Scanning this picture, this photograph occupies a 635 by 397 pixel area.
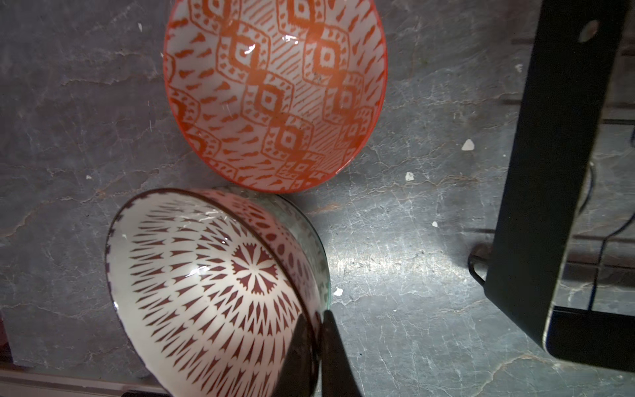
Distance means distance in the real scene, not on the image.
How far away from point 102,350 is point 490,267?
0.40 m

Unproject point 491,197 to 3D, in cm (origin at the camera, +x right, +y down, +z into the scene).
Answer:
(14.1, 0.0, 17.9)

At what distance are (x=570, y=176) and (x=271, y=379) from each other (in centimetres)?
18.1

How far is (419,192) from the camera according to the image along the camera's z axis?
0.18m

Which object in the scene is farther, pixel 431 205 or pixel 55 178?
pixel 55 178

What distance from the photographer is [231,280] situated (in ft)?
0.48

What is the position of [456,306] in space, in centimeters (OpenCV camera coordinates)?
(12.5, 8.9, 19.6)

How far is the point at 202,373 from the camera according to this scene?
4.99 inches

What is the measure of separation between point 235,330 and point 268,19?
0.18 metres

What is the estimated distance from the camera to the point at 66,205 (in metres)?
0.23

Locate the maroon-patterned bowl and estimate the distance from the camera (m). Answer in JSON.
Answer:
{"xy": [212, 275], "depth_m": 0.145}

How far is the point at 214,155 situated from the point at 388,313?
19.1 centimetres

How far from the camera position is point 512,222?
0.468 ft

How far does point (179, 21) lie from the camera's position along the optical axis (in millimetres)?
116

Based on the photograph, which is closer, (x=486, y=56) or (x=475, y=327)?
(x=486, y=56)

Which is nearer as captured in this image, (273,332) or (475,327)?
(273,332)

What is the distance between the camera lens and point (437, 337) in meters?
0.20

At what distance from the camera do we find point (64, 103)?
0.702 ft
